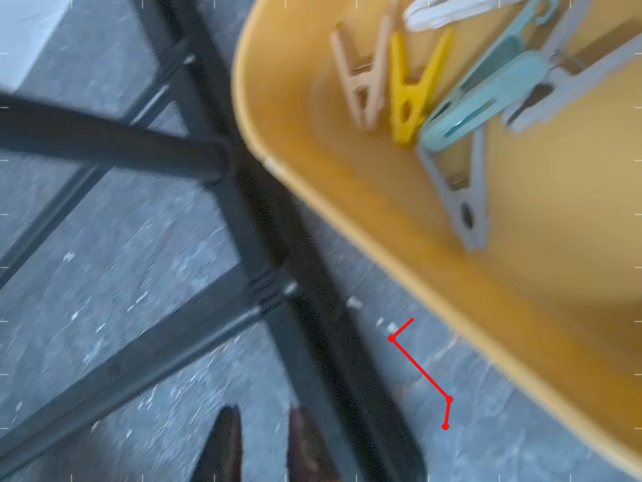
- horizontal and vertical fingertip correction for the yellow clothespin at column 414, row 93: 2.8 in right, then 1.5 in up
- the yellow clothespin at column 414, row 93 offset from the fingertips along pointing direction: 5.7 in
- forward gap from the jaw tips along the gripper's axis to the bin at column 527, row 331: 2.3 in
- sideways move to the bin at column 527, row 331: 4.0 in right
